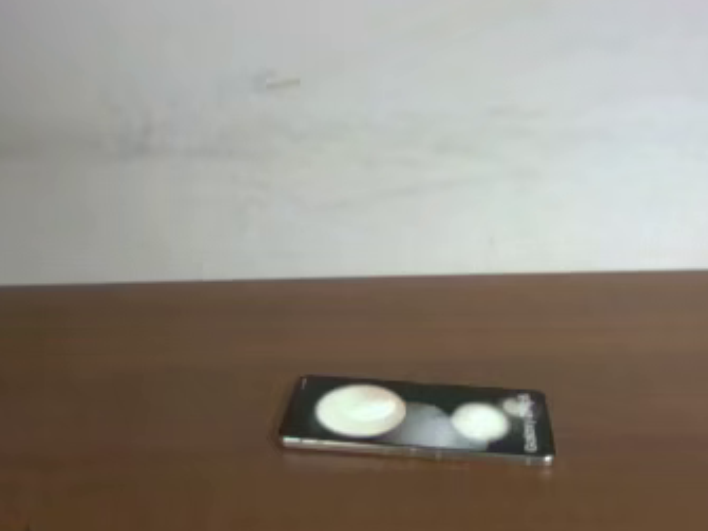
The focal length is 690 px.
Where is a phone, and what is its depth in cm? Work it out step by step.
Position in the image: (379, 417)
Edge pixels: (285, 410), (551, 428)
Apparent span = sqrt((551 - 285)^2 + (428 - 410)^2) = 267 px
True span ≈ 17.1 cm
Distance = focal length * true span / apparent span = 690 * 17.1 / 267 = 44.2 cm
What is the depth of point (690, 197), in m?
0.61
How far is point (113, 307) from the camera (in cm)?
59.6
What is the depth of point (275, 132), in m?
0.58
